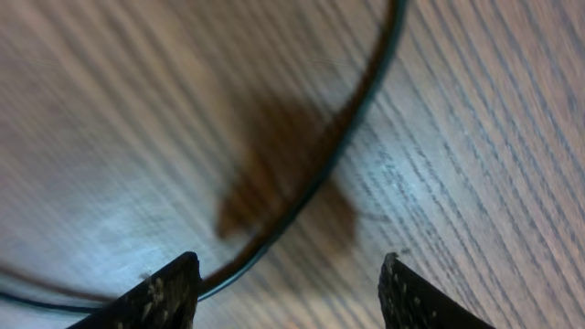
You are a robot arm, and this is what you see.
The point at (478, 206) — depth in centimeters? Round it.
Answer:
About 11cm
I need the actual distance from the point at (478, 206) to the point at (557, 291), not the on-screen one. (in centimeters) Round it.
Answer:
About 6cm
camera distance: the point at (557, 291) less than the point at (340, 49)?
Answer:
No
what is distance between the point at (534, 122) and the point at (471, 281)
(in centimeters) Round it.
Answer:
About 7cm
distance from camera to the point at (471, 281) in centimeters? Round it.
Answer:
About 12cm
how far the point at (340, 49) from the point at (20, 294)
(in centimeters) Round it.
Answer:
About 15cm
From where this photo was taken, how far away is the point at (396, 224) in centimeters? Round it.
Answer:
About 11cm
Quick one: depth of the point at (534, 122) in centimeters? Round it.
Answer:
About 10cm
